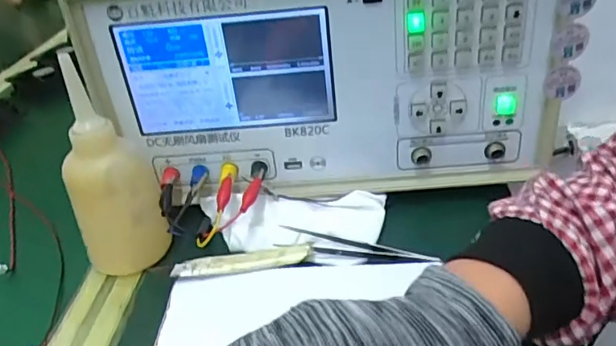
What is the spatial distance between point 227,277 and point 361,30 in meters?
0.201

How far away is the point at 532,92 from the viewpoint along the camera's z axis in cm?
39.0

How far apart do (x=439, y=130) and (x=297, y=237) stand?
13.8 cm

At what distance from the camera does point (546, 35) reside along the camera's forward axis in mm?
367

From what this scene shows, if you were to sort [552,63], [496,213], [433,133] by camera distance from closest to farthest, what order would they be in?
1. [496,213]
2. [552,63]
3. [433,133]

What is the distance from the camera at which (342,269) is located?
0.368m

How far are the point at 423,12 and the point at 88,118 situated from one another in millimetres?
242

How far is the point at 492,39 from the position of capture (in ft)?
1.183

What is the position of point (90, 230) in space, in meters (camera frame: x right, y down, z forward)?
(-0.160, 0.042, 0.384)

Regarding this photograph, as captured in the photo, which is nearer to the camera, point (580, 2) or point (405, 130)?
point (580, 2)

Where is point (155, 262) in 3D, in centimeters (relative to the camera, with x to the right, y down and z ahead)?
(-11.6, 6.8, 39.6)

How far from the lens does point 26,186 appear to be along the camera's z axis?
584 millimetres

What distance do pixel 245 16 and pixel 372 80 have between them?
11.1 centimetres

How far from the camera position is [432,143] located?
1.360 ft

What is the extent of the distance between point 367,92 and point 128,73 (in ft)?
0.613

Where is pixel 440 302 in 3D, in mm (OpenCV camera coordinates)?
(63, 61, 246)

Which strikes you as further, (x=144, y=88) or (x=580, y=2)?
(x=144, y=88)

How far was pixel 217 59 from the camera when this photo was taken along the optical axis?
385mm

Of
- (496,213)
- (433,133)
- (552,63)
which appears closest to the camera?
(496,213)

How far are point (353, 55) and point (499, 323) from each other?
225 mm

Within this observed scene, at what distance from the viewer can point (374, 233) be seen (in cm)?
41.9

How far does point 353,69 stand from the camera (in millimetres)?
402
